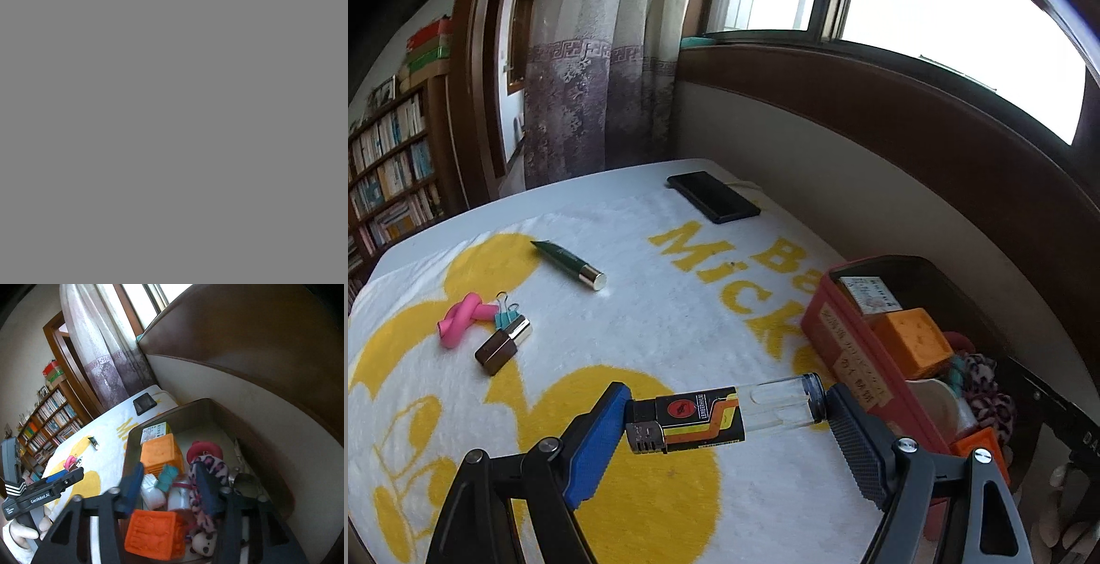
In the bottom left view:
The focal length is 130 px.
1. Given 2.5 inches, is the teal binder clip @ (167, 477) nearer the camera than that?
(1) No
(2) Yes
(1) No
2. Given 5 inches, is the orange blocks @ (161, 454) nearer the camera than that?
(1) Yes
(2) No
(2) No
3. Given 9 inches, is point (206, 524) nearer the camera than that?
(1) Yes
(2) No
(1) Yes
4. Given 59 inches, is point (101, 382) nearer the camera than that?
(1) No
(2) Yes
(2) Yes
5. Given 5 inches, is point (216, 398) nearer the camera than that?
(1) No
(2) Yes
(1) No
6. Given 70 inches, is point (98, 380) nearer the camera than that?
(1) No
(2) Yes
(2) Yes
